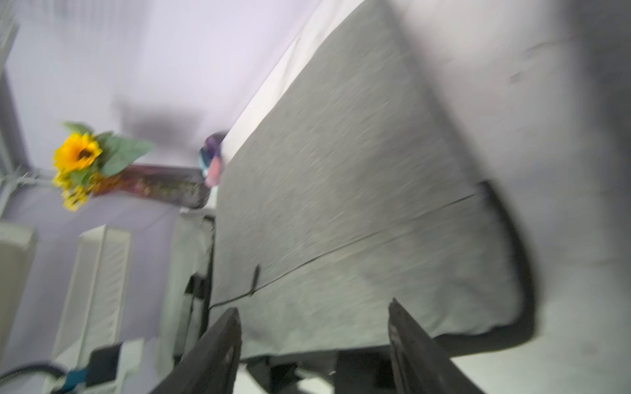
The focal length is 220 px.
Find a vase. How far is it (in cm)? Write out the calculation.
Location: (174, 185)
Edge pixels: (150, 199), (155, 165)
Apparent size = √((155 - 150)² + (199 - 165)²) = 34 px
Actual size ≈ 7.8 cm
Depth = focal length · actual size / apparent size = 220 · 7.8 / 34 = 50.5 cm
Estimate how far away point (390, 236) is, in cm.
16.1
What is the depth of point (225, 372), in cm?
8.2
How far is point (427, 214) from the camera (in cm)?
14.5
